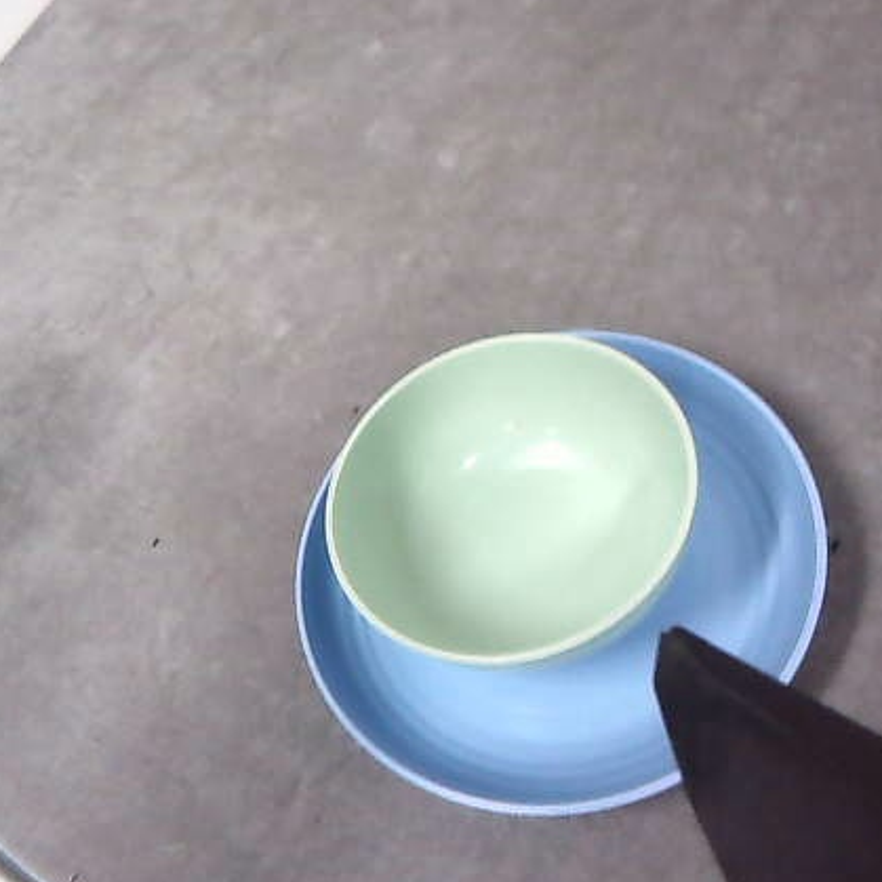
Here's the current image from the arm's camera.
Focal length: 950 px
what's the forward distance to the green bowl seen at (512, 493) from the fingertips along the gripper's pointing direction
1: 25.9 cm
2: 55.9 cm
1
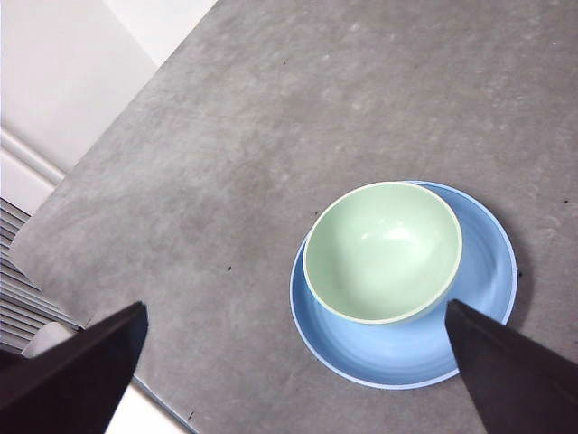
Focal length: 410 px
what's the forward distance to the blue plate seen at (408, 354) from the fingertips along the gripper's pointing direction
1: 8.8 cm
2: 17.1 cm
2
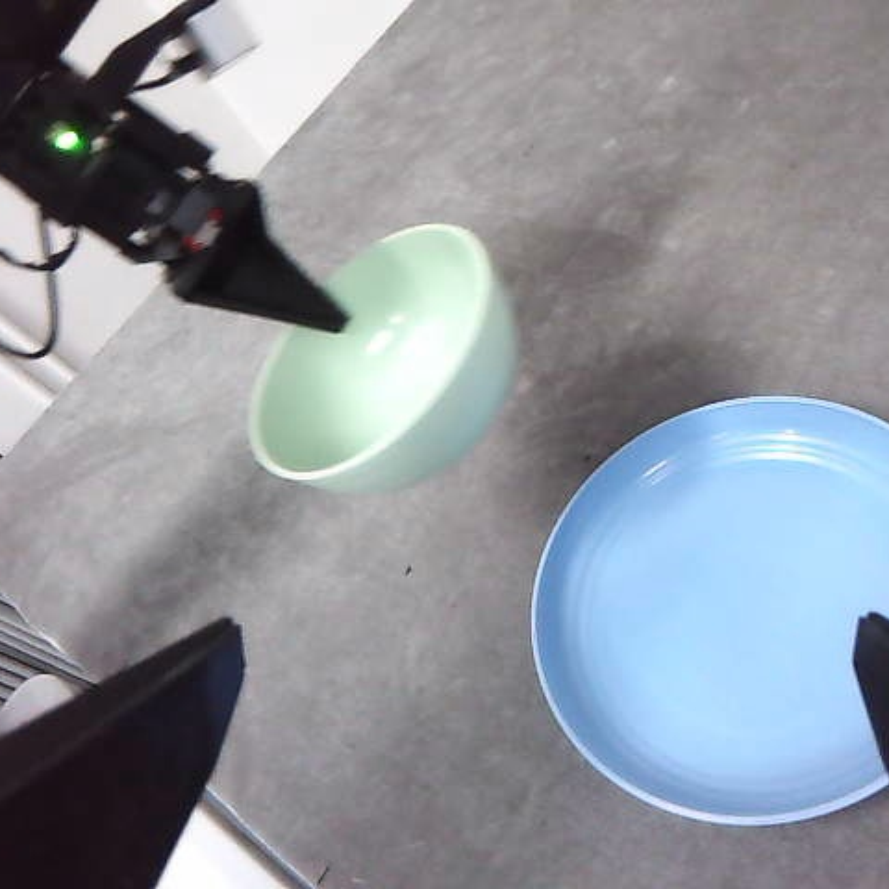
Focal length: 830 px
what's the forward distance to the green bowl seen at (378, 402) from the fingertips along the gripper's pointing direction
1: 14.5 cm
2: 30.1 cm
2
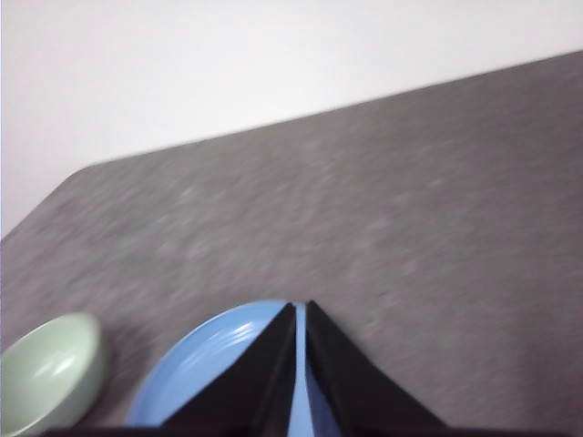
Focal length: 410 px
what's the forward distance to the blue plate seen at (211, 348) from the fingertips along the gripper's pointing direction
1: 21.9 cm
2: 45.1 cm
1
